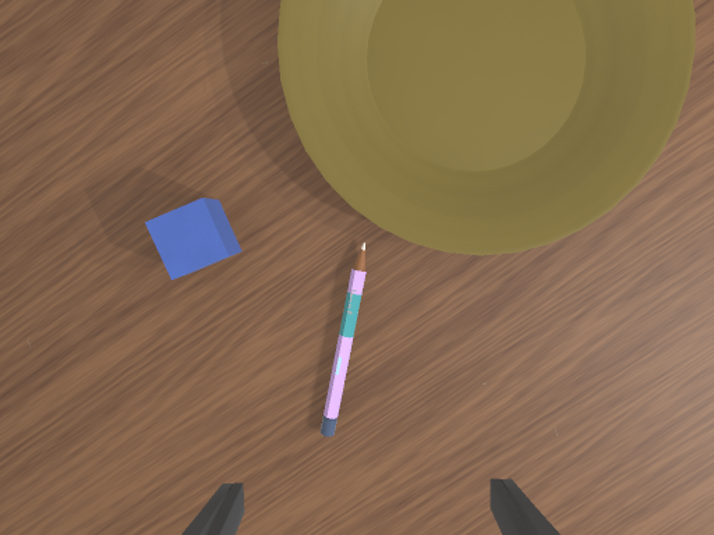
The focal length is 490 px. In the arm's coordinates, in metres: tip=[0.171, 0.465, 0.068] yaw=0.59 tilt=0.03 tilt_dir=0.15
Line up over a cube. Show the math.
Cube: pixel (193, 237)
Spot straight below the gripper: (356, 344)
Error right in the picture: about -0.075 m
Error up in the picture: about 0.061 m
Picture right, in the arm's axes = (cos(yaw), sin(yaw)) = (cos(0.59), sin(0.59)) = (0.831, 0.556)
Picture up, in the arm's axes = (-sin(yaw), cos(yaw)) = (-0.556, 0.831)
Move = error right * picture right + error up * picture up = -0.075 * (0.831, 0.556) + 0.061 * (-0.556, 0.831) = (-0.096, 0.009) m
New position = tip + move = (0.171, 0.465) + (-0.096, 0.009) = (0.075, 0.474) m
Length of the move = sqrt((-0.096)^2 + 0.009^2) = 0.096 m
Lined up already (within 0.02 m)? 0.096 >= 0.02, so no
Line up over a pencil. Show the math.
Pencil: pixel (343, 344)
Spot straight below the gripper: (356, 344)
Error right in the picture: about -0.007 m
Error up in the picture: about 0.002 m
Picture right, in the arm's axes = (cos(yaw), sin(yaw)) = (cos(0.59), sin(0.59)) = (0.831, 0.556)
Picture up, in the arm's axes = (-sin(yaw), cos(yaw)) = (-0.556, 0.831)
Move = error right * picture right + error up * picture up = -0.007 * (0.831, 0.556) + 0.002 * (-0.556, 0.831) = (-0.007, -0.002) m
New position = tip + move = (0.171, 0.465) + (-0.007, -0.002) = (0.164, 0.463) m
Length of the move = sqrt((-0.007)^2 + (-0.002)^2) = 0.007 m
Lined up already (within 0.02 m)? 0.007 < 0.02, so yes
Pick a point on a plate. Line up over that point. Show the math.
Plate: pixel (484, 109)
Spot straight below the gripper: (356, 344)
Error right in the picture: about 0.068 m
Error up in the picture: about 0.122 m
Picture right, in the arm's axes = (cos(yaw), sin(yaw)) = (cos(0.59), sin(0.59)) = (0.831, 0.556)
Picture up, in the arm's axes = (-sin(yaw), cos(yaw)) = (-0.556, 0.831)
Move = error right * picture right + error up * picture up = 0.068 * (0.831, 0.556) + 0.122 * (-0.556, 0.831) = (-0.011, 0.139) m
New position = tip + move = (0.171, 0.465) + (-0.011, 0.139) = (0.160, 0.604) m
Length of the move = sqrt((-0.011)^2 + 0.139^2) = 0.139 m
Lined up already (within 0.02 m)? 0.139 >= 0.02, so no
